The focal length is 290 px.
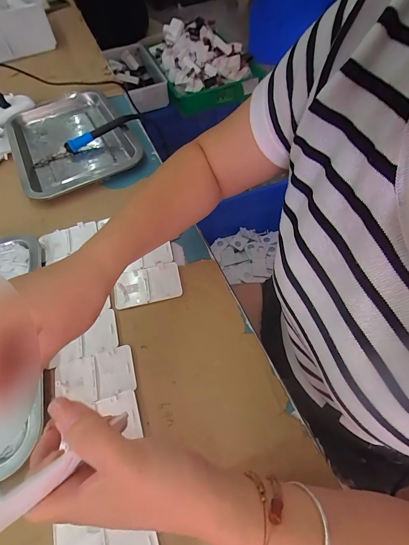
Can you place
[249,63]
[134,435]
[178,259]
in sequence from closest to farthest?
[134,435]
[178,259]
[249,63]

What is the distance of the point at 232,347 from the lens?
0.328 meters

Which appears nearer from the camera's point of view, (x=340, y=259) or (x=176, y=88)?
(x=340, y=259)

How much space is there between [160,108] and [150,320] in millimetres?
1354

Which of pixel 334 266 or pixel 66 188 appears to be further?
pixel 66 188

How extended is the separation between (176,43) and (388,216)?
161.8cm

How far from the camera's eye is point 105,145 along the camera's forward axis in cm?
56.4

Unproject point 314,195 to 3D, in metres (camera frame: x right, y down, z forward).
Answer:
(0.092, -0.065, 0.241)

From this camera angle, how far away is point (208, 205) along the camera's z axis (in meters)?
0.348

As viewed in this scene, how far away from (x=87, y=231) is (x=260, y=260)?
769mm

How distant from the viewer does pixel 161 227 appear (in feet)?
0.945

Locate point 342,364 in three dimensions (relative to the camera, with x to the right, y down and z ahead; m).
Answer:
(0.106, 0.071, 0.221)

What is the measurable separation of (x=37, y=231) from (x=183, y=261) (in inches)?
9.83

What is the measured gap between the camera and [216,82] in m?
1.336

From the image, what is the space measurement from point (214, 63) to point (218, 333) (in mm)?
1405

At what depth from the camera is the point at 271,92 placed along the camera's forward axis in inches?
10.17

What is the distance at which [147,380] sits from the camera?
31.5 cm

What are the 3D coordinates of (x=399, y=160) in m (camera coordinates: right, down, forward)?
(0.125, -0.072, 0.185)

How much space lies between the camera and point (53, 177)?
52.5cm

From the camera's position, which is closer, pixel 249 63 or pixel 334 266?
pixel 334 266

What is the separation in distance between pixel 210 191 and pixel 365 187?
17.5 cm

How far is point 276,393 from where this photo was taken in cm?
29.7

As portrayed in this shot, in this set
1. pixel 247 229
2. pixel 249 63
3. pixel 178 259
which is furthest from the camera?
pixel 249 63
